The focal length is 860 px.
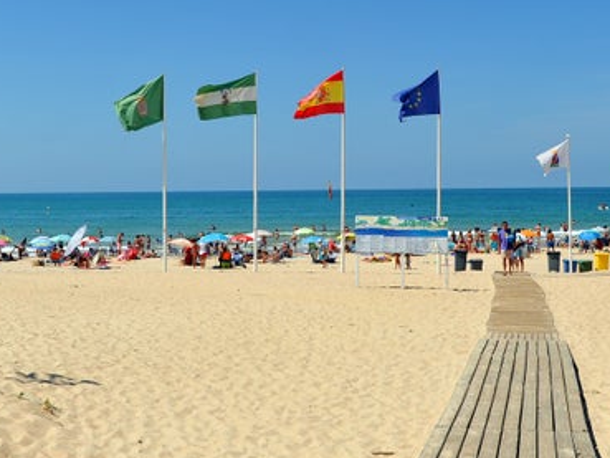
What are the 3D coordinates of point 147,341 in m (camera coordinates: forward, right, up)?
(15.51, -2.67, -1.93)

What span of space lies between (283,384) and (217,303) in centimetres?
931

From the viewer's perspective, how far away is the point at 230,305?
69.6ft

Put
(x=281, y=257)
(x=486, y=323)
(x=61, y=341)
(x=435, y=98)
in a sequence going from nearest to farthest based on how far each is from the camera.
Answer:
1. (x=61, y=341)
2. (x=486, y=323)
3. (x=435, y=98)
4. (x=281, y=257)

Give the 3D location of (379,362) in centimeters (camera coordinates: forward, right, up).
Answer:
(1406, 123, -218)

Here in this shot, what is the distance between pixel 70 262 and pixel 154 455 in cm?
3202

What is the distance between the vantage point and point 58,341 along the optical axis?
15079 mm

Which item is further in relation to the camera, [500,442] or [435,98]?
[435,98]

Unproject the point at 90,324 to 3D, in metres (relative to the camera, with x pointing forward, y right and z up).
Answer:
(17.34, -4.07, -1.82)

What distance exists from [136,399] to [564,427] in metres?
5.36

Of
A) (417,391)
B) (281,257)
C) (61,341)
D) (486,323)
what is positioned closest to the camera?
(417,391)

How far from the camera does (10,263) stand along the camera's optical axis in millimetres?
41898

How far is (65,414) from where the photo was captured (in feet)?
33.9

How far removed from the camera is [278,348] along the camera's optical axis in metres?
15.3

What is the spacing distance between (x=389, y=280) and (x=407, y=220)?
544 centimetres

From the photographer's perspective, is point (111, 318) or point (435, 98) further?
point (435, 98)

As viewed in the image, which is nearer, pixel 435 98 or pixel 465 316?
pixel 465 316

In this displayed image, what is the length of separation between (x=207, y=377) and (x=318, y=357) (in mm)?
2303

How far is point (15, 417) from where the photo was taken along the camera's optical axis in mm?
9850

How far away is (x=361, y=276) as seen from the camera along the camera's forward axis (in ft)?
96.6

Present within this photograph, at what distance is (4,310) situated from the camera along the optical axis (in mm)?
19461

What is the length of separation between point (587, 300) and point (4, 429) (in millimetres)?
15502

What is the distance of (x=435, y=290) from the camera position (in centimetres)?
2495
